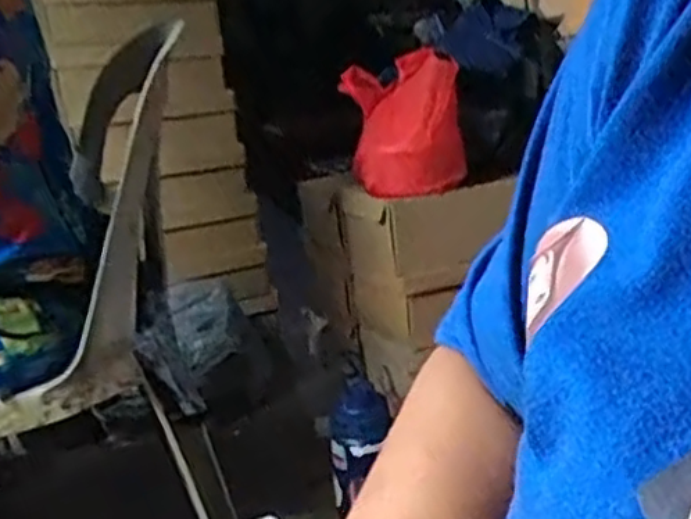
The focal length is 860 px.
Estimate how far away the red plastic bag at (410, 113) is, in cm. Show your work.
Endpoints: (419, 48), (419, 196)
Actual size ~ 20.4 cm
Size in the image = 196 - 48 = 148 px
Depth = focal length * actual size / size in the image = 860 * 20.4 / 148 = 118.5 cm
